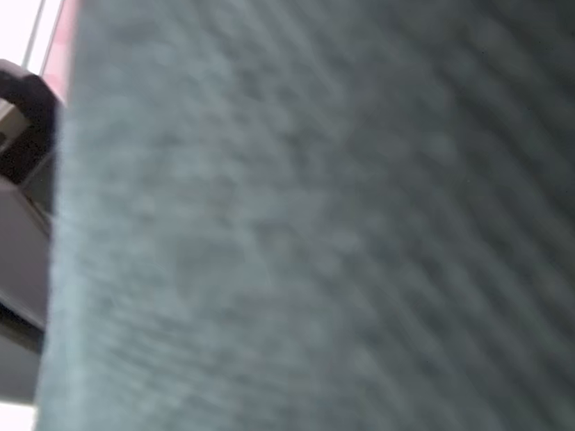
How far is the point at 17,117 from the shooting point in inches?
5.58

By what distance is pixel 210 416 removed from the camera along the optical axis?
58mm

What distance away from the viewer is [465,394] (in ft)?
0.14

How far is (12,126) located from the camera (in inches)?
5.56

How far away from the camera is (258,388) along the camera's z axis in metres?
0.06

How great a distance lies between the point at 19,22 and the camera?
59.0 centimetres
